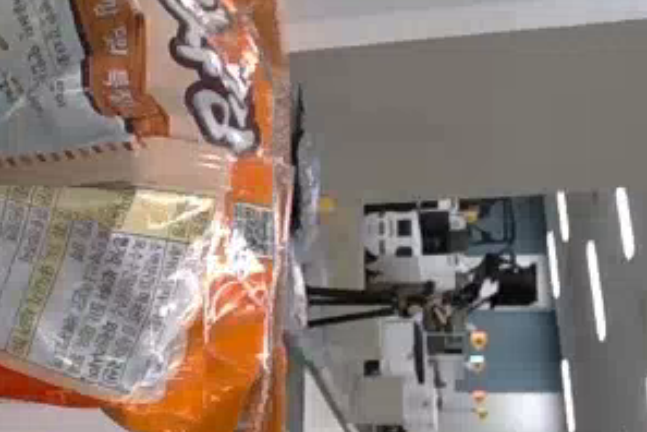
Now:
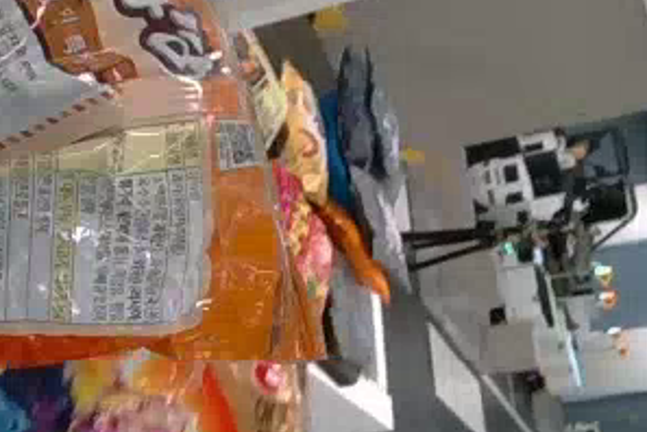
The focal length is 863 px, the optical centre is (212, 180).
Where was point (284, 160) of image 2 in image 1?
hidden
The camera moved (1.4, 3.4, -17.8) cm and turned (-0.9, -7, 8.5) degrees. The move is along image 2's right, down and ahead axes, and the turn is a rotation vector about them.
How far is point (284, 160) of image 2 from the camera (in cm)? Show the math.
Match in image 1: hidden, so can't triangulate
Estimated depth ~ 139.4 cm
